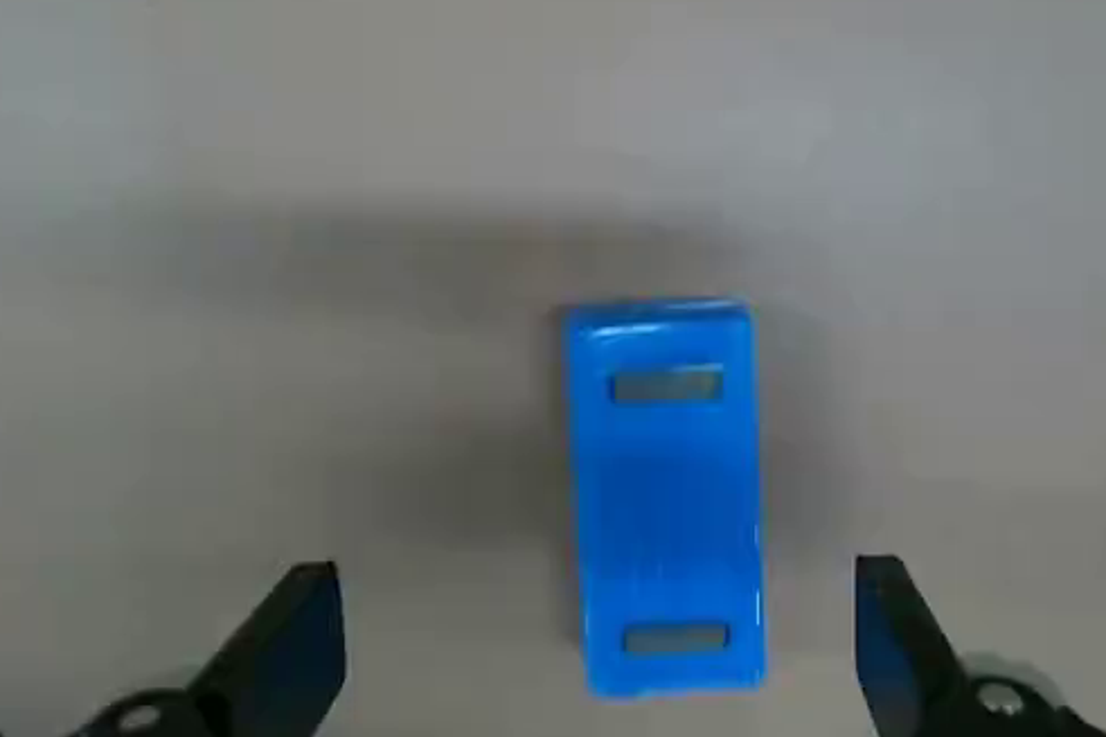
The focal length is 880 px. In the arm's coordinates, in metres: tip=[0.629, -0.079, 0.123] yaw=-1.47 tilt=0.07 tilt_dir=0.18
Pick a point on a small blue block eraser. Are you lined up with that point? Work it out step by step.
Small blue block eraser: pixel (656, 492)
Going straight down, the gripper lands at: (626, 442)
Offset right in the image ≈ 0.008 m
Offset up in the image ≈ -0.015 m
Image right, in the arm's axes = (cos(yaw), sin(yaw)) = (cos(-1.47), sin(-1.47)) = (0.101, -0.995)
Image up, in the arm's axes = (-sin(yaw), cos(yaw)) = (0.995, 0.101)
Move = offset right · image right + offset up · image up = 0.008 · (0.101, -0.995) + (-0.015) · (0.995, 0.101) = (-0.014, -0.009) m
Target = tip + move = (0.629, -0.079) + (-0.014, -0.009) = (0.615, -0.088) m
Distance to move = √((-0.014)² + (-0.009)²) = 0.017 m
Lined up (within 0.02 m)? 0.017 < 0.02, so yes
